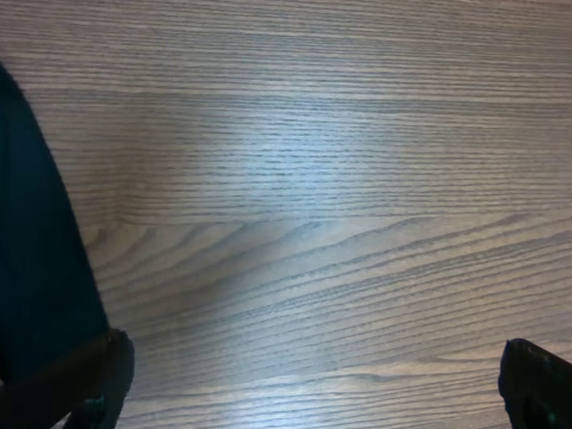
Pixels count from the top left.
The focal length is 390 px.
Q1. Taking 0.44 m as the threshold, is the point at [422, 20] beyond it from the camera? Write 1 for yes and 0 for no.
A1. 0

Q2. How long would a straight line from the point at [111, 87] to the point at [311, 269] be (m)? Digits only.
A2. 0.18

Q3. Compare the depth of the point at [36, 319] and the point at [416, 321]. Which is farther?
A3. point at [416, 321]

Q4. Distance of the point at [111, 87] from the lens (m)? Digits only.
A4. 0.26

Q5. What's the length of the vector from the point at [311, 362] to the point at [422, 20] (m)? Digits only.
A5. 0.28

